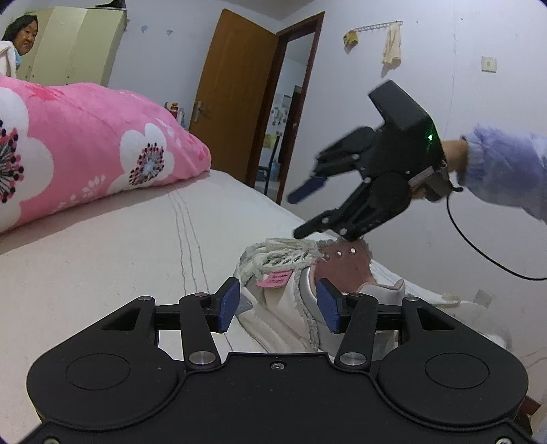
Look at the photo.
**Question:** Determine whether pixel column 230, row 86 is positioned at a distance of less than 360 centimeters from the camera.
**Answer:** yes

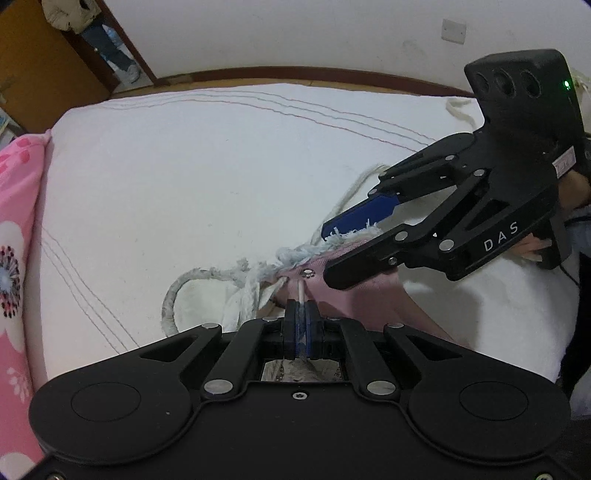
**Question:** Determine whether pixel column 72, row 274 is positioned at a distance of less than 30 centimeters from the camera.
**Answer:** no

